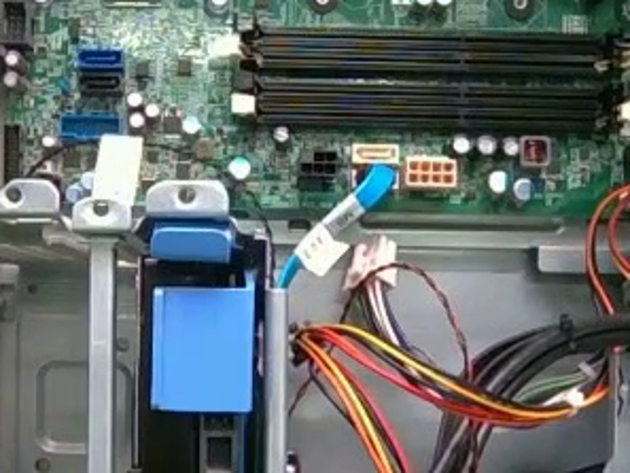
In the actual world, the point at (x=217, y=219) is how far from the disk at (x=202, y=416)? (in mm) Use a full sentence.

Measured in 3D, the distance from the point at (x=217, y=219) to the disk at (x=202, y=416) is 42 millimeters.

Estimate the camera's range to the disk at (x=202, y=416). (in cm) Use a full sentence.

The depth of the disk at (x=202, y=416) is 17.6 centimeters.

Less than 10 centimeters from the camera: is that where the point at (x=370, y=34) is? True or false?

False

